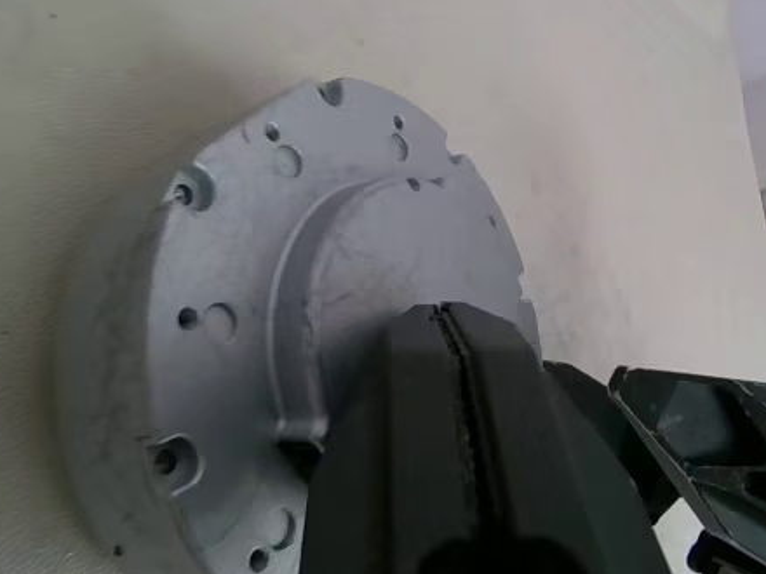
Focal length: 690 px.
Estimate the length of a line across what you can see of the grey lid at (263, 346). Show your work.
Actual size ≈ 9.4 cm
Edge pixels: (103, 540), (443, 131)
Size in pixels = √((443 − 103)² + (540 − 131)²) = 532 px
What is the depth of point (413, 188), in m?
0.119
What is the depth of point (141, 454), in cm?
8.1
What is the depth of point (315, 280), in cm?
9.7
